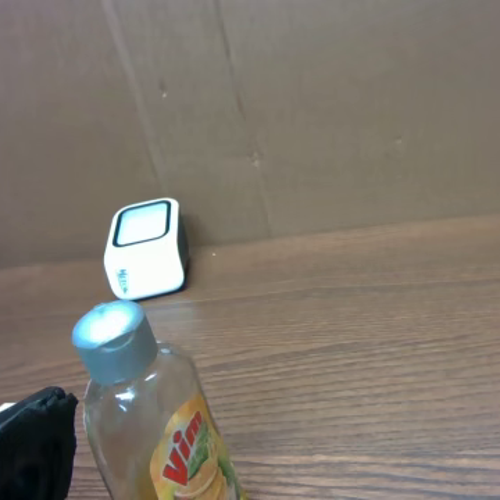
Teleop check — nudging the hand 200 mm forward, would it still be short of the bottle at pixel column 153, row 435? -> no
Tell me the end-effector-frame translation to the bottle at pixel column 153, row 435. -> Go 0.069 m to the left, 0.087 m down and 0.074 m forward.
